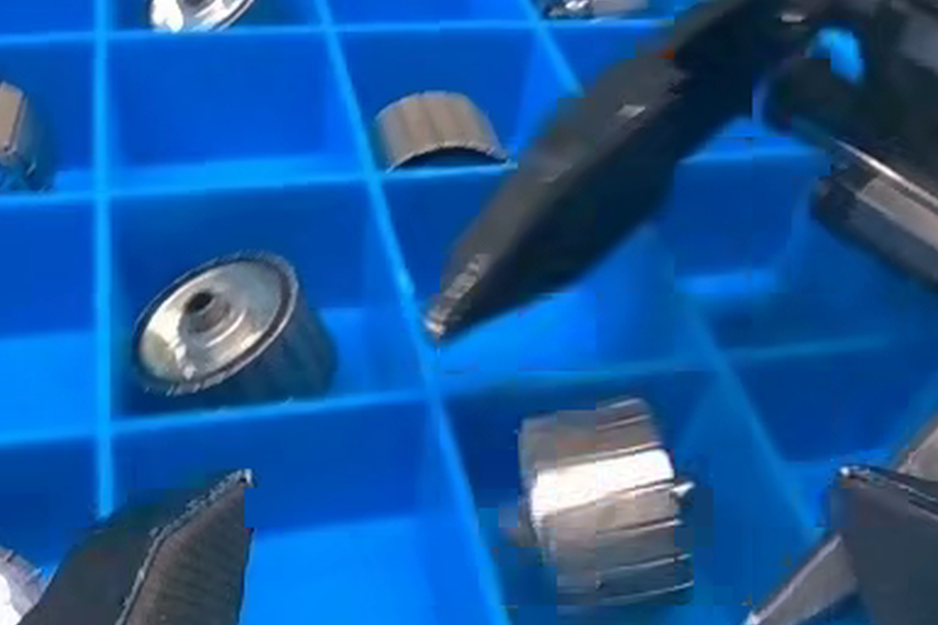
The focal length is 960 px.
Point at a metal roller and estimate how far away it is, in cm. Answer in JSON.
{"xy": [230, 335], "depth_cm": 17.6}
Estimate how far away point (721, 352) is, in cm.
17.8
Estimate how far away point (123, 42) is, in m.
0.208
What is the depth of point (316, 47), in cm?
21.9
